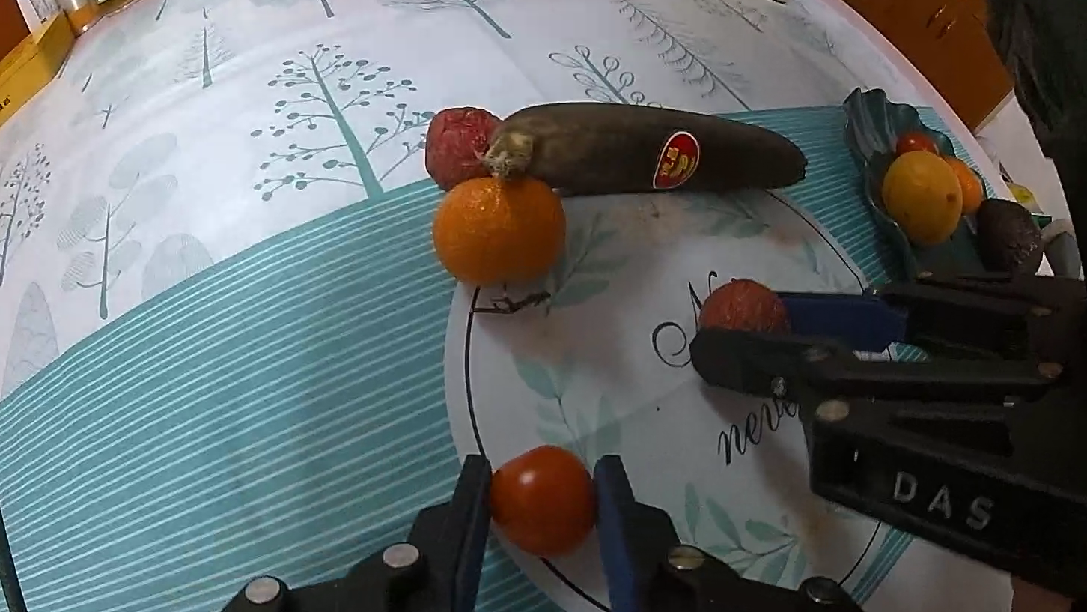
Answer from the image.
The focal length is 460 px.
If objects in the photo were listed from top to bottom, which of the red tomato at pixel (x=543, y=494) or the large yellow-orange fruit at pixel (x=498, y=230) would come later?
the red tomato
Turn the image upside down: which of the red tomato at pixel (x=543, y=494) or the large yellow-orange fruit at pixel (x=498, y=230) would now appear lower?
the large yellow-orange fruit
